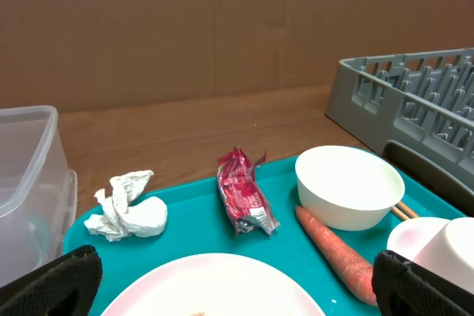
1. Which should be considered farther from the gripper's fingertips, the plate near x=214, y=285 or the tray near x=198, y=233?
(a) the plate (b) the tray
(b) the tray
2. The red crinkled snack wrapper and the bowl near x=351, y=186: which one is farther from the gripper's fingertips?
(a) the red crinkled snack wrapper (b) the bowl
(b) the bowl
